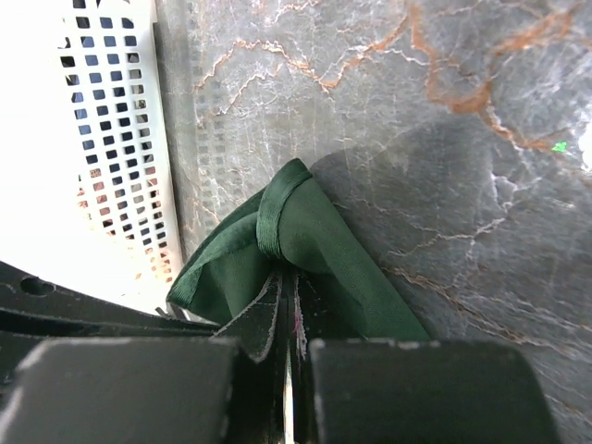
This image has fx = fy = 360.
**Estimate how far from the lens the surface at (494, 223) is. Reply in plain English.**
The surface at (494, 223) lies at roughly 0.080 meters from the camera.

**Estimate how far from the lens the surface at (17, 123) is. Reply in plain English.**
The surface at (17, 123) lies at roughly 0.212 meters from the camera.

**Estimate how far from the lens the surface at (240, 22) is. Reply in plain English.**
The surface at (240, 22) lies at roughly 0.154 meters from the camera.

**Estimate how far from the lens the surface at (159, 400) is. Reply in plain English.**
The surface at (159, 400) lies at roughly 0.031 meters from the camera.

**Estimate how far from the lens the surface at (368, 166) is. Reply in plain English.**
The surface at (368, 166) lies at roughly 0.109 meters from the camera.

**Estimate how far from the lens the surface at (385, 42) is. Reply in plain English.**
The surface at (385, 42) lies at roughly 0.093 meters from the camera.

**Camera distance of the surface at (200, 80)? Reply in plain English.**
Seen from the camera, the surface at (200, 80) lies at a depth of 0.211 meters.

